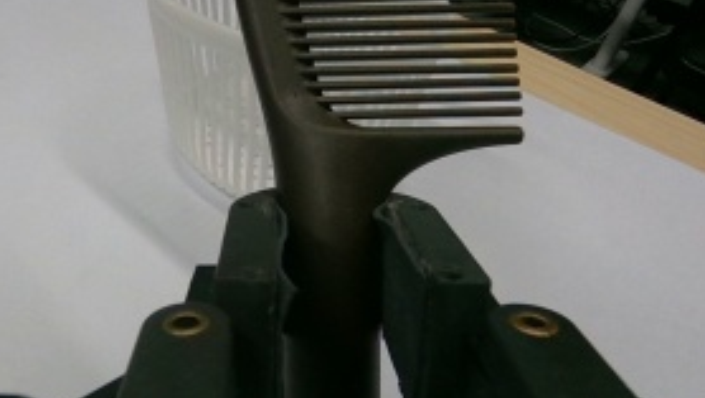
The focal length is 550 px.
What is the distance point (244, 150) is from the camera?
23.9 cm

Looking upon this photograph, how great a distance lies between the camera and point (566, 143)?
1.098ft

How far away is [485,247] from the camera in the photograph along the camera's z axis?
27.1cm

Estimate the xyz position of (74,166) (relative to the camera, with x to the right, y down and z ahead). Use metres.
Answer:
(-0.142, -0.017, 0.267)

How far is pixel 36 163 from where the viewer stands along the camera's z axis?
265 millimetres

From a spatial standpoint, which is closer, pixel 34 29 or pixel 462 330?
pixel 462 330

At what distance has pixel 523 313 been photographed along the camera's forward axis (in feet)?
0.246

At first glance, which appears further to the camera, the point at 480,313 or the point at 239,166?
the point at 239,166

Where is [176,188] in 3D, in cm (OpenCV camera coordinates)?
(-8.8, -0.5, 26.7)

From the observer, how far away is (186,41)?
214 millimetres

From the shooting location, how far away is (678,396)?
0.764 feet

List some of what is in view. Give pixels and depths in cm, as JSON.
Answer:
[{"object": "basket", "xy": [209, 92], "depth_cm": 22.7}]

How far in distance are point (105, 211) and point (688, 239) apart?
28.7cm

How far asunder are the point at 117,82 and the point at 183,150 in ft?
0.286

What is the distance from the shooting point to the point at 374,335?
0.098 meters

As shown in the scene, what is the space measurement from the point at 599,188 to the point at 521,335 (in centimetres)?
26.7

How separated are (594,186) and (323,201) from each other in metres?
0.256

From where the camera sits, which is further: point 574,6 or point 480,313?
point 574,6
